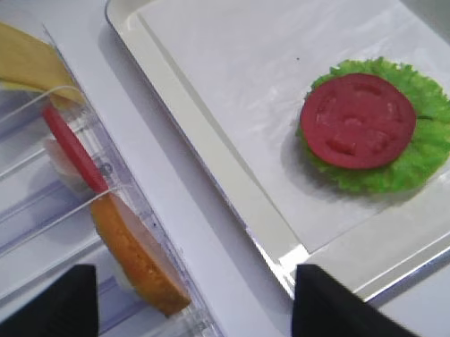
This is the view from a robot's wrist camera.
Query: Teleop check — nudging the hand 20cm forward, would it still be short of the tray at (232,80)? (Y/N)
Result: Y
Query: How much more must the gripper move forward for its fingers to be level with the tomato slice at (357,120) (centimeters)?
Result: The tomato slice at (357,120) is 23.1cm ahead.
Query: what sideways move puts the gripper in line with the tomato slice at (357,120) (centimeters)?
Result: Best guess: 12.6cm right.
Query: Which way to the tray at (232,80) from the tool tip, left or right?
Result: Right, judging by the image.
